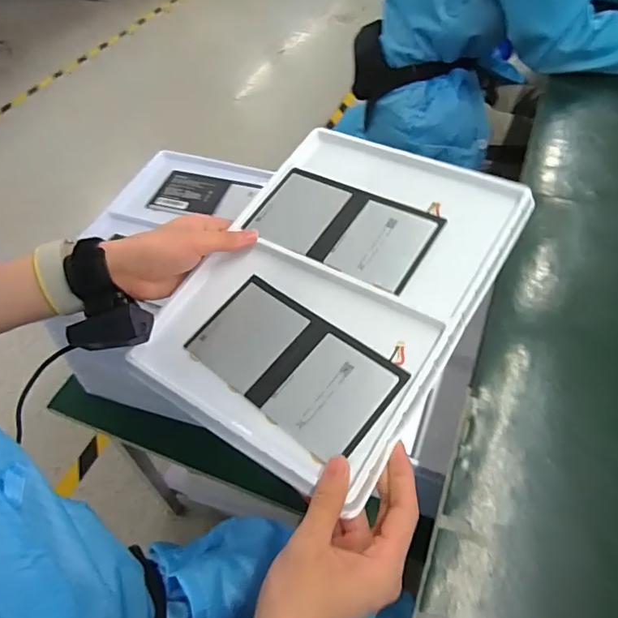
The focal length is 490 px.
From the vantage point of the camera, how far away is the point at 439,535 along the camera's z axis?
36.8cm

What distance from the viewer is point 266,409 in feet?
1.240

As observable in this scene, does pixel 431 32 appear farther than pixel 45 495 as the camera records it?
Yes

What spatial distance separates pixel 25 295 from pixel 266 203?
236 millimetres

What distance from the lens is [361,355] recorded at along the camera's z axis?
15.18 inches

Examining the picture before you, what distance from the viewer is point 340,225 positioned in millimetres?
460

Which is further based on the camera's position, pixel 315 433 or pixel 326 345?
pixel 326 345

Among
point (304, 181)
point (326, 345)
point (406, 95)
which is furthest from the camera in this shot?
point (406, 95)

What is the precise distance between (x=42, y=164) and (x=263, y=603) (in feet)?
7.974

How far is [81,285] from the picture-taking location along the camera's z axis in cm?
41.1

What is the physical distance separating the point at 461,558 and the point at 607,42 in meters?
0.849

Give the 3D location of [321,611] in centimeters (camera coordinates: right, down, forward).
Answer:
(0.7, 17.6, 28.1)

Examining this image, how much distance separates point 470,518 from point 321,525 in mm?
139

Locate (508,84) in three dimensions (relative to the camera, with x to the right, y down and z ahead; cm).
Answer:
(46.8, -52.5, 114.3)

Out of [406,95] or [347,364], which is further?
[406,95]

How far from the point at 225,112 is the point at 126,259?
6.886 feet

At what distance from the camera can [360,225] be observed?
45.6cm

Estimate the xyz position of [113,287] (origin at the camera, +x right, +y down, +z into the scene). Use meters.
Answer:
(-0.167, -0.018, 0.416)

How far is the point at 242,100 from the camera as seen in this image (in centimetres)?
229.6

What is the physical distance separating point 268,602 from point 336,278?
250mm

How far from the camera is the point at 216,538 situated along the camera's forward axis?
486mm

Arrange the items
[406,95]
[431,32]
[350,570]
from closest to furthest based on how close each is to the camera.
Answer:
[350,570], [431,32], [406,95]

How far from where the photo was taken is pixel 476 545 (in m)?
0.362
